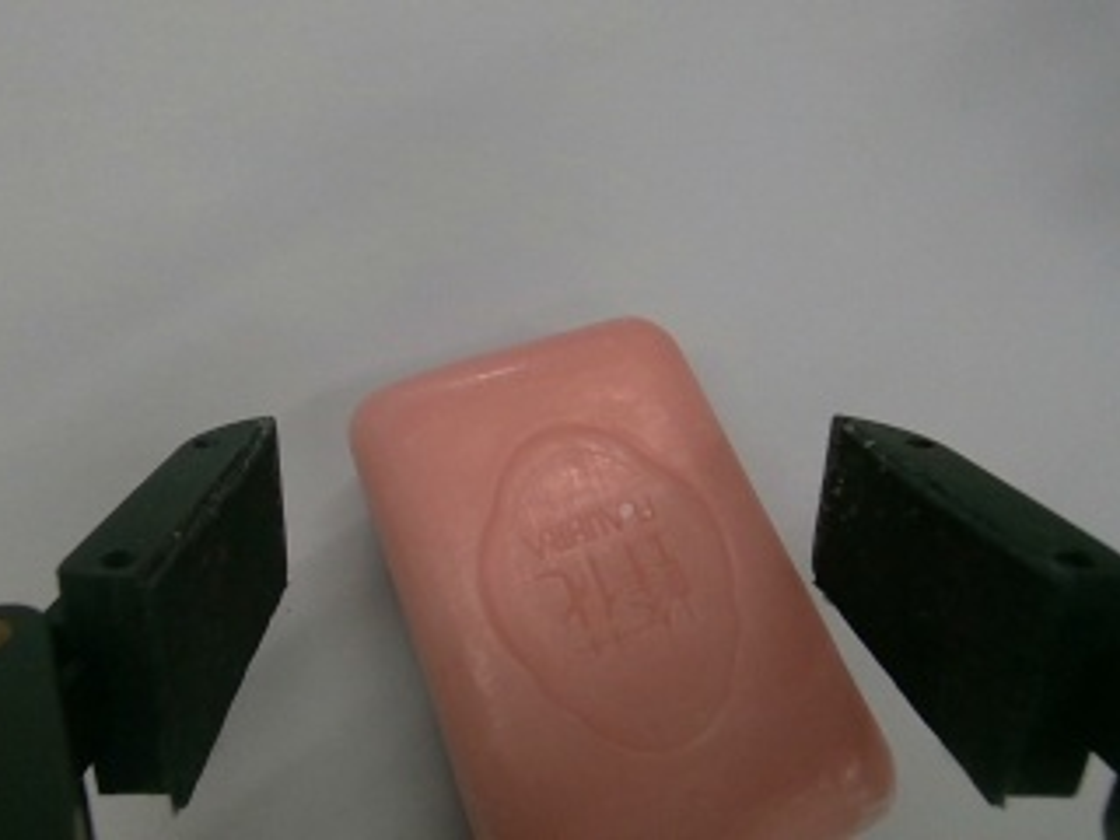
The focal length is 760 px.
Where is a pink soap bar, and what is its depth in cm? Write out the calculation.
Location: (652, 708)
Opposite edges: (426, 671), (786, 557)
Span in pixels = √((786 - 426)² + (671 - 557)²) = 378 px
Physical span ≈ 5.0 cm
Depth = focal length × physical span / span in pixels = 760 × 5.0 / 378 = 10.1 cm
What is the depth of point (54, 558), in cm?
12.4
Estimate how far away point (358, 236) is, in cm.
15.2
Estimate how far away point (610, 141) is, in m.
0.165
